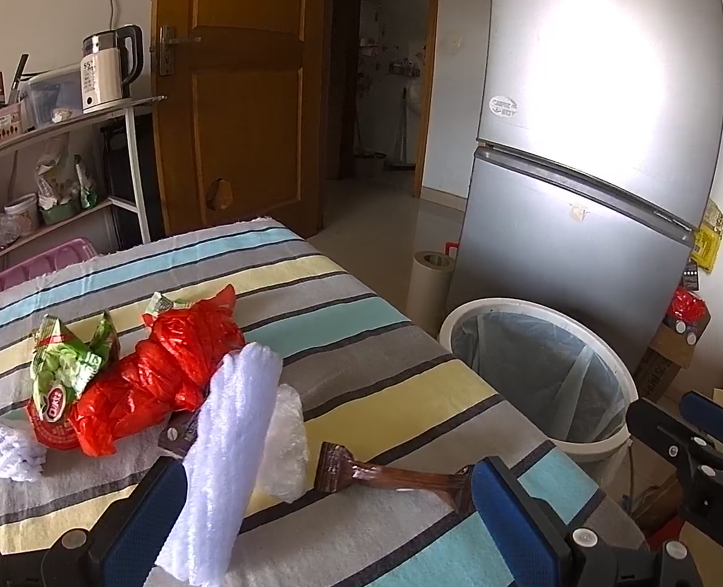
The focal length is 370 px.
<question>I want to know how far the red plastic bag @ (153, 379) is from the camera.
A: 17 cm
B: 34 cm
C: 9 cm</question>
<answer>A</answer>
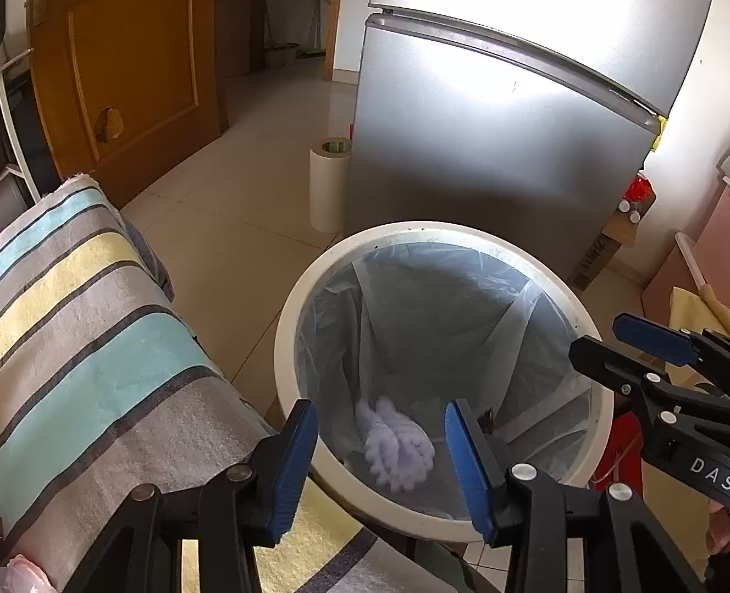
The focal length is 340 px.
<question>I want to know how far the silver fridge @ (499, 155) is from the camera.
A: 78 cm
B: 28 cm
C: 131 cm
D: 46 cm</question>
<answer>D</answer>
